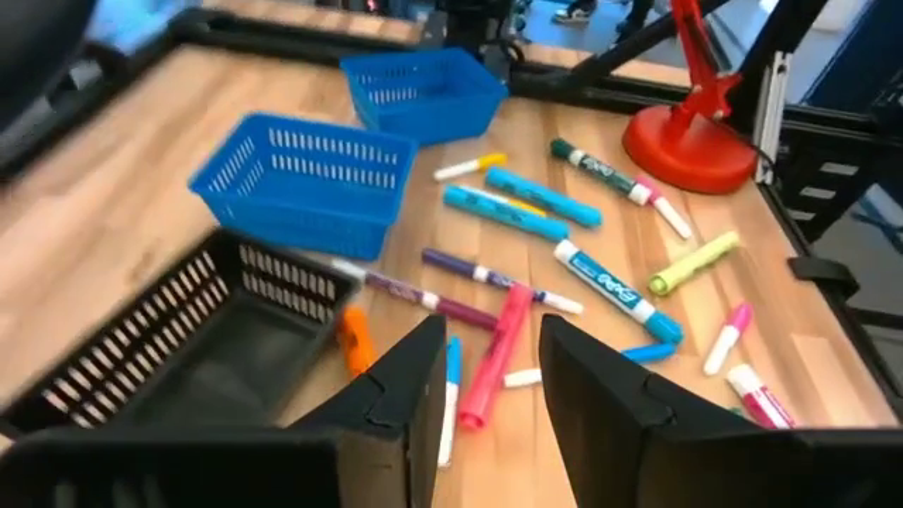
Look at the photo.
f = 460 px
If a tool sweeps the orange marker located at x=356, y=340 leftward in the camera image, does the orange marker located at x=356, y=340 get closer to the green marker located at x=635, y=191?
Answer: No.
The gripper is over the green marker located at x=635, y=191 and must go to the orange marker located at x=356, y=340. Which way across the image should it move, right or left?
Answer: Left.
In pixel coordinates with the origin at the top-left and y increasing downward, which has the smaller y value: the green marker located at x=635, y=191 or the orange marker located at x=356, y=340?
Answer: The green marker.
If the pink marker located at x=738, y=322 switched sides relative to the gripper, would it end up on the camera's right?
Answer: No.
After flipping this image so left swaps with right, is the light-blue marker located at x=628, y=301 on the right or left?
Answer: Left.
